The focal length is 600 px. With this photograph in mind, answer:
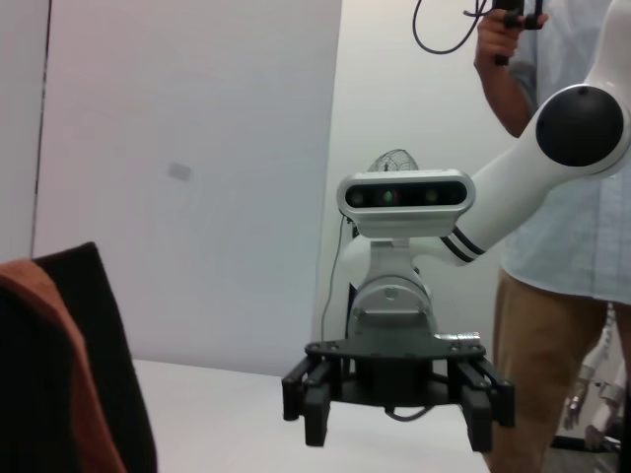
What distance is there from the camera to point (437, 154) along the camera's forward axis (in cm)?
208.2

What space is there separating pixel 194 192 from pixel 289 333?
0.731ft

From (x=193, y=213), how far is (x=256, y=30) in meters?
0.25

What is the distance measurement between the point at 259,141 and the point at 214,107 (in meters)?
0.07

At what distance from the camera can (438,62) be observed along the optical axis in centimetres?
206.8

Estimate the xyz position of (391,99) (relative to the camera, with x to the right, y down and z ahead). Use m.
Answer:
(0.285, -0.484, 2.073)

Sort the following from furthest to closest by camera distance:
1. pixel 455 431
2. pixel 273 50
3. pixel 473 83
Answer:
pixel 473 83, pixel 273 50, pixel 455 431

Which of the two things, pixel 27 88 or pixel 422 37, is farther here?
pixel 422 37

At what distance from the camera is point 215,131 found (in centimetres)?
77.6

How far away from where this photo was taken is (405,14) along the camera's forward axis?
6.782ft

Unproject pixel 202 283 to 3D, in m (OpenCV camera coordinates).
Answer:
(-0.141, 0.058, 0.796)

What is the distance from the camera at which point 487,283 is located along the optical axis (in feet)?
6.89

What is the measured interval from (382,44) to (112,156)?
148.1 centimetres

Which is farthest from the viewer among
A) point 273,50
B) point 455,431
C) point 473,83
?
point 473,83

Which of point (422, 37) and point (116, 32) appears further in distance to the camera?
point (422, 37)

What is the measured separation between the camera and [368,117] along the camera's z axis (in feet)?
6.83

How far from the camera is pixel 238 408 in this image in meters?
0.65

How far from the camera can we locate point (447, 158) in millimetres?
2086

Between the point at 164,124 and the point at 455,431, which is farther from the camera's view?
the point at 164,124

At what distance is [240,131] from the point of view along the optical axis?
2.537 ft

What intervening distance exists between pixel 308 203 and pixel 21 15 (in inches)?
16.50

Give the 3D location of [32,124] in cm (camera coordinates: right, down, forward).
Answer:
(-35.8, -14.9, 78.5)

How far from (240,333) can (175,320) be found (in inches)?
3.47
